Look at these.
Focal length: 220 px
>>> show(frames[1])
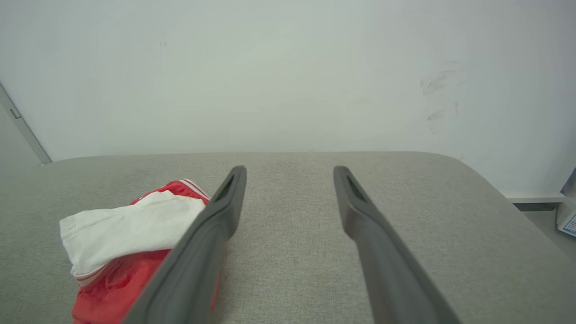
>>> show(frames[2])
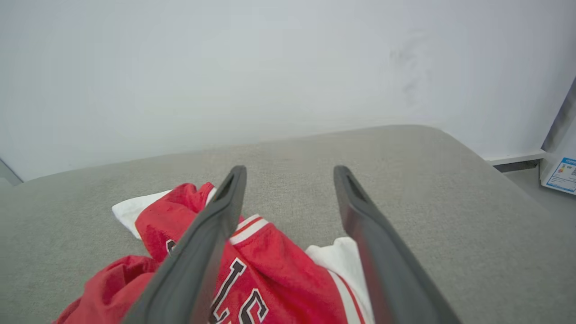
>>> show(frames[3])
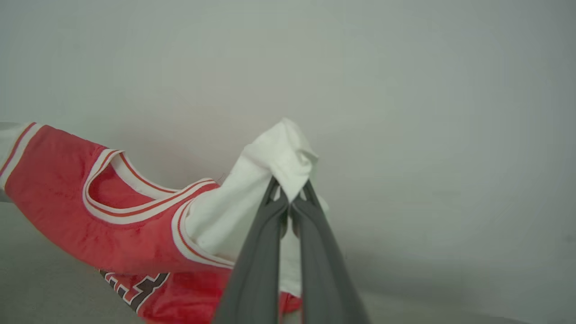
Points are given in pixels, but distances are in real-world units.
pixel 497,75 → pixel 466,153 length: 9.7 cm
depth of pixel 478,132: 25.9 cm
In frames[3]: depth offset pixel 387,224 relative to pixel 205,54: 9.8 cm
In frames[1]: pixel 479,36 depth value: 51.9 cm
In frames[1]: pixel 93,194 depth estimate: 40.9 cm
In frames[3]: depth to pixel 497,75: 22.4 cm
